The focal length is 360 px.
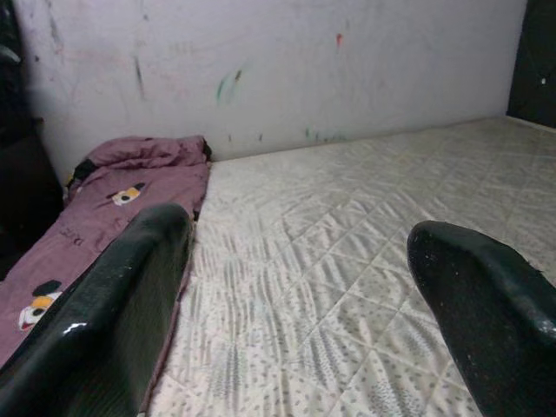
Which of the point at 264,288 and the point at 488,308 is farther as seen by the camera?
the point at 264,288

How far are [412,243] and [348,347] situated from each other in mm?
467

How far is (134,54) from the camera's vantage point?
1.153 meters

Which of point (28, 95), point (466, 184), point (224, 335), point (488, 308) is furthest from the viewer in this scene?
point (28, 95)

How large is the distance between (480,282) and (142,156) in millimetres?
1264

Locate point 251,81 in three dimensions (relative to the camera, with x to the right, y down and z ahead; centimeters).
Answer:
(-10.0, -45.2, 124.2)

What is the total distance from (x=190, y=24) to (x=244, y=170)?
19.81 inches

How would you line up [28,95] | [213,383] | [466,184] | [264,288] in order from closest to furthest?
1. [213,383]
2. [264,288]
3. [466,184]
4. [28,95]

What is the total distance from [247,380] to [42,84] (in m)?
1.180

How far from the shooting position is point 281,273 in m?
0.691

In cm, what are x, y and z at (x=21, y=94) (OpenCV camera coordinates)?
(-76.8, -34.3, 104.6)

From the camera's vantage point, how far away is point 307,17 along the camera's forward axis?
1.181 metres

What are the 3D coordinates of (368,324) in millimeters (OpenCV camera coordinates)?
(140, 181, 553)

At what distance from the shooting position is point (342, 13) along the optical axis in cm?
119.0

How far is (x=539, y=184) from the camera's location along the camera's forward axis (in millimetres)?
898

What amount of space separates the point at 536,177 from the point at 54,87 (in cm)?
148.0

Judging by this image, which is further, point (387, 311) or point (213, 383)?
point (387, 311)

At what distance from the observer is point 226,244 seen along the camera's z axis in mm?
806

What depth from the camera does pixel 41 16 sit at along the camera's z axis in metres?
1.073

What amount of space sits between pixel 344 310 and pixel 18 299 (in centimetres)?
64.2

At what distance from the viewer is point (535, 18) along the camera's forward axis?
3.978 feet

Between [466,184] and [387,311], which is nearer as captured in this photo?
[387,311]

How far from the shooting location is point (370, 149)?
4.095ft
